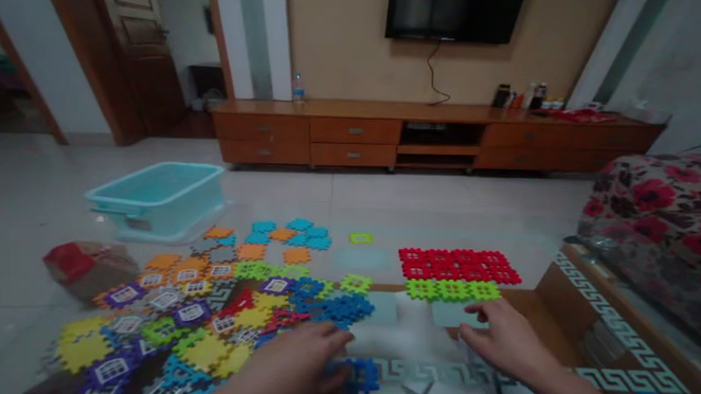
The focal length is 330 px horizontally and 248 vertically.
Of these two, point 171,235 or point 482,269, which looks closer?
point 482,269

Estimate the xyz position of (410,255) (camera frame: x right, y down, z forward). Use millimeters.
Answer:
(125, 159, 672)

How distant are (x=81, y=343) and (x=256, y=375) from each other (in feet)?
1.133

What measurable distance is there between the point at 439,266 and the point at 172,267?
1.688 feet

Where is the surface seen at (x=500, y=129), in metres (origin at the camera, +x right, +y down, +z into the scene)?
(0.864, -0.511, 1.878)

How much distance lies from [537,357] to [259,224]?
618mm

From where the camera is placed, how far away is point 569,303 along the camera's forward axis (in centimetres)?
88.6

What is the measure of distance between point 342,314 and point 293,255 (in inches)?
8.26

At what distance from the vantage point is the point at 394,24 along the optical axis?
4.033 meters

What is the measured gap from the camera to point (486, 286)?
590 mm

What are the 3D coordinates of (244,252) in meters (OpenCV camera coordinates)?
(-0.218, 0.153, 0.682)

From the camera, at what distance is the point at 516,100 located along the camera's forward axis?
7.180 feet

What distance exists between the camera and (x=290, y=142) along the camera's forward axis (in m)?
1.919

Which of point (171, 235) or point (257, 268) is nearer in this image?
point (257, 268)

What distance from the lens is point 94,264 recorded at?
1042mm

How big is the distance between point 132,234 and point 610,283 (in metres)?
1.064

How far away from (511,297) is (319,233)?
26.97 inches

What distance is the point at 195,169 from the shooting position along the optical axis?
807 millimetres

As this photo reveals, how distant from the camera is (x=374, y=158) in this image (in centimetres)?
196.5

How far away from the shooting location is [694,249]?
855mm
